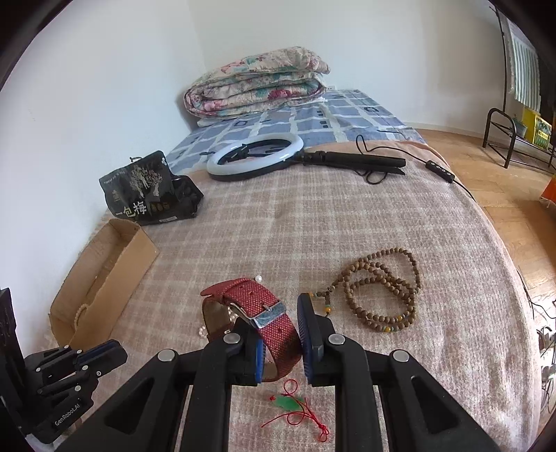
Where along the depth axis is the surface at [126, 133], counting from the camera?
A. 88.7cm
B. 60.2cm
B.
Let me check the distance from the surface at [264, 185] to the surface at [355, 268].
A. 12.4cm
B. 25.4cm
C. 6.1cm
D. 51.8cm
B.
how far is it the surface at [126, 133] to the surface at [321, 308]
A. 90.3cm
B. 48.5cm
A.
Estimate depth: the surface at [330, 403].
A. 15.3cm
B. 7.4cm
A.
the surface at [383, 174] or the surface at [355, 268] nearer to camera
A. the surface at [355, 268]
B. the surface at [383, 174]
A.
Camera-to-surface at [291, 376] range?
A. 3.7cm
B. 17.8cm
C. 8.2cm
B.
Camera-to-surface at [264, 185] range?
A. 60.0cm
B. 41.0cm
B.
